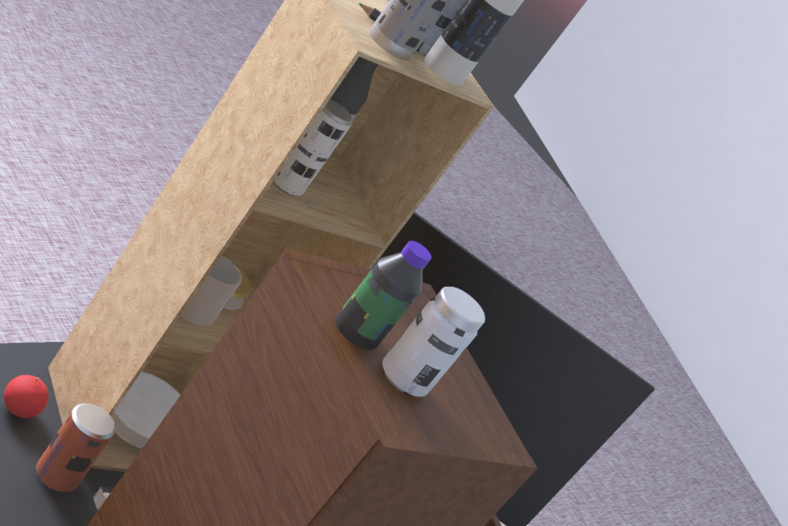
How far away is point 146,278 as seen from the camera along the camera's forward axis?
1.849m

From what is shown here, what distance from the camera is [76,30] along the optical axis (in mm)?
4884

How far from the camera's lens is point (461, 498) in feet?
4.690

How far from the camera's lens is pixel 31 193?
3894mm

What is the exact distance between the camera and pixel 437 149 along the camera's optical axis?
1777 mm

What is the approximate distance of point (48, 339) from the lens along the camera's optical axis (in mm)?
3426

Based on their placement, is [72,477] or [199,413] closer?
[199,413]

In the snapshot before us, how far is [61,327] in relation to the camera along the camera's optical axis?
11.474 feet

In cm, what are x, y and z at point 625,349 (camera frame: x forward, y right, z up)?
(564.3, 100.5, -37.7)

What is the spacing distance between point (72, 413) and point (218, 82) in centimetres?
361.7

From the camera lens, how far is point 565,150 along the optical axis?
7004 mm

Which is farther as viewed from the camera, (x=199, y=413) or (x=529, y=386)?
(x=529, y=386)

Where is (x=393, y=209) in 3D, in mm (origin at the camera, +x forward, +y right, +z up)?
(1823, -1, 76)

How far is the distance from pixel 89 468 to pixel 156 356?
300mm

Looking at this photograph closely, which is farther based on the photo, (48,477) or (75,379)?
(75,379)

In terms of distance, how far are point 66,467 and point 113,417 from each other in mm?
151

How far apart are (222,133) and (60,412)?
0.521m
